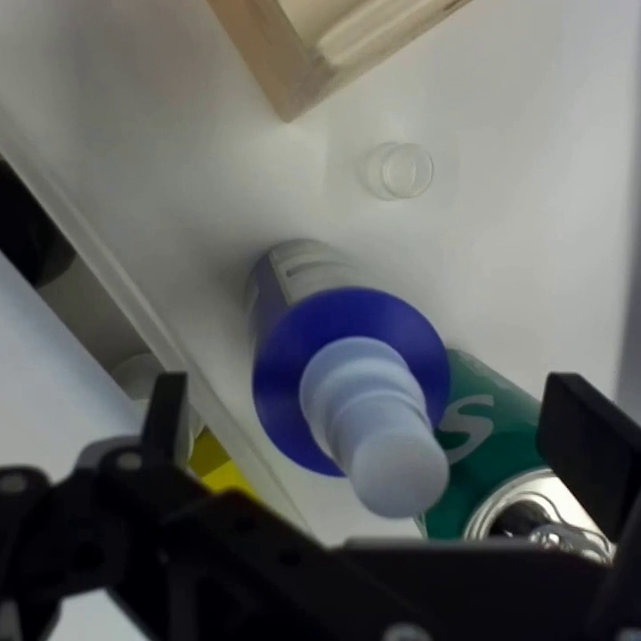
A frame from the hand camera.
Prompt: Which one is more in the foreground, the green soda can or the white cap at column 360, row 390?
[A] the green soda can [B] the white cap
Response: B

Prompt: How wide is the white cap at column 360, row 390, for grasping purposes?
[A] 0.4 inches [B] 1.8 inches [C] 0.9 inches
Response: C

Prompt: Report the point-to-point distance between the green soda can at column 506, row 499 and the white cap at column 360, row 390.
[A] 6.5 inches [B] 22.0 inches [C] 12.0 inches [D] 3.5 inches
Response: D

